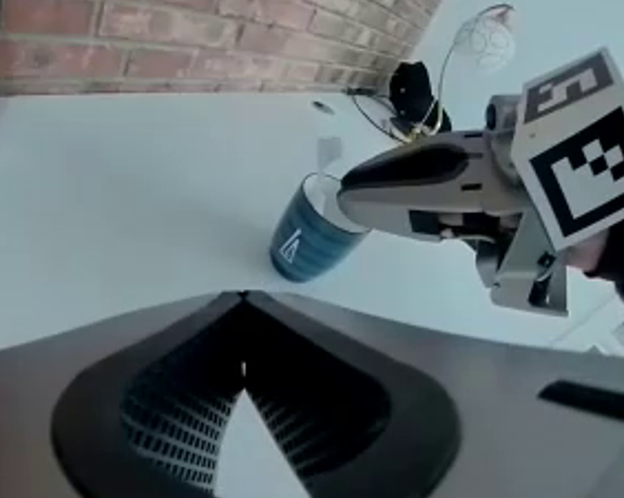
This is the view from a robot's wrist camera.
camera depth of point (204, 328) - 8.5 centimeters
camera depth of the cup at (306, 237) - 30.6 centimeters
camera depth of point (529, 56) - 88.7 centimeters
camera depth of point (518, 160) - 15.5 centimeters
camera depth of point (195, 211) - 34.5 centimeters
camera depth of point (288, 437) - 9.6 centimeters
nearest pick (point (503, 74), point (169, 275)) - point (169, 275)
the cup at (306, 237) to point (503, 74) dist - 105.3 centimeters
